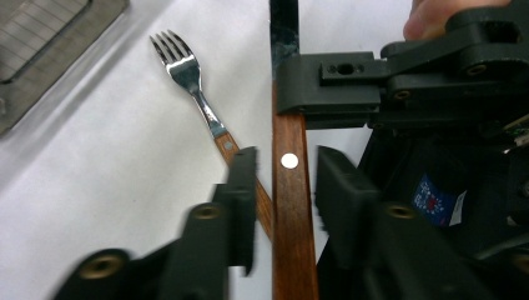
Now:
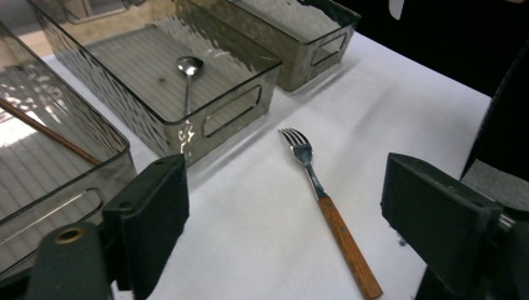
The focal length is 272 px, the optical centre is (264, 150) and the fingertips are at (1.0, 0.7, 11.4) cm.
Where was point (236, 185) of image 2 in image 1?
[95, 140]
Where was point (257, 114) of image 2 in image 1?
[110, 15]
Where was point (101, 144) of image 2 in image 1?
out of view
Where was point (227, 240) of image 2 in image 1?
[95, 222]
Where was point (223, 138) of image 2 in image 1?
[61, 67]
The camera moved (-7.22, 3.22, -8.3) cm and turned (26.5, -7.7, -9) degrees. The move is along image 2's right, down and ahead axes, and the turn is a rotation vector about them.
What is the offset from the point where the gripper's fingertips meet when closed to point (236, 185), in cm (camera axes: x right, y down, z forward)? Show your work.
Same point in image 1: (95, 140)
Lens distortion: small
Without the rotation = (95, 140) rotated by (-26.5, 7.7, 9) degrees = (126, 244)
Shift in x = 126 - 236 = -110 px
Pixels from centre = 126 - 264 = -138 px
Depth = (focal length * move right - pixels from centre * move ahead) / shift = (272 * (-7.22) - (-138) * (-8.3)) / (-110) = (-1963.84 - 1145.4) / (-110) = -3109.24 / (-110) = 28.3 cm
Right of the camera = (x - centre x) * depth / focal length = (236 - 264) * 28.3 / 272 = -2.9 cm
Down from the camera = (y - centre y) * depth / focal length = (185 - 150) * 28.3 / 272 = 3.6 cm
Offset = (right, down, depth) - fingertips = (-2.9, 3.6, 28.3) - (1.0, 0.7, 11.4) = (-3.9, 2.9, 16.9) cm
Between the fingers? no
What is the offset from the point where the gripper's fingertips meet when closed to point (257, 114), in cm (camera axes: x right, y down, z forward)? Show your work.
Same point in image 1: (110, 15)
Lens distortion: small
Without the rotation = (110, 15) rotated by (-26.5, 7.7, 9) degrees = (179, 138)
Shift in x = 179 - 257 = -78 px
Pixels from centre = 179 - 264 = -85 px
Depth = (focal length * move right - pixels from centre * move ahead) / shift = (272 * (-7.22) - (-85) * (-8.3)) / (-78) = (-1963.84 - 705.5) / (-78) = -2669.34 / (-78) = 34.2 cm
Right of the camera = (x - centre x) * depth / focal length = (257 - 264) * 34.2 / 272 = -0.9 cm
Down from the camera = (y - centre y) * depth / focal length = (114 - 150) * 34.2 / 272 = -4.5 cm
Offset = (right, down, depth) - fingertips = (-0.9, -4.5, 34.2) - (1.0, 0.7, 11.4) = (-1.9, -5.2, 22.8) cm
Between the fingers? no
